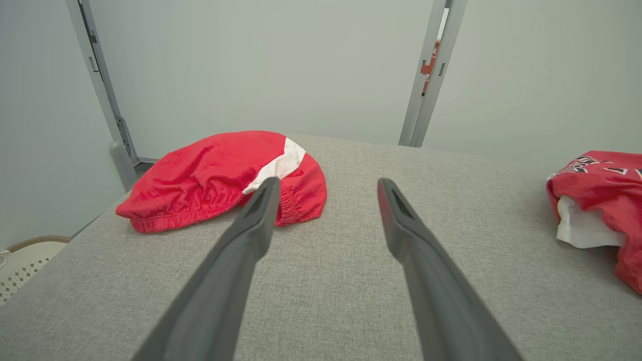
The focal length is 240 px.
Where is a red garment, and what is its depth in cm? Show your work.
Location: (190, 188)
Edges: (134, 185), (323, 175)
Size in pixels = √((323 - 134)² + (185 - 175)²) = 189 px
True size ≈ 21.8 cm
Distance from the camera = focal length × true size / size in pixels = 240 × 21.8 / 189 = 27.7 cm
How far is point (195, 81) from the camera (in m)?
0.742
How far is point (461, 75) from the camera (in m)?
0.668
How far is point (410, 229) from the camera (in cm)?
7.8
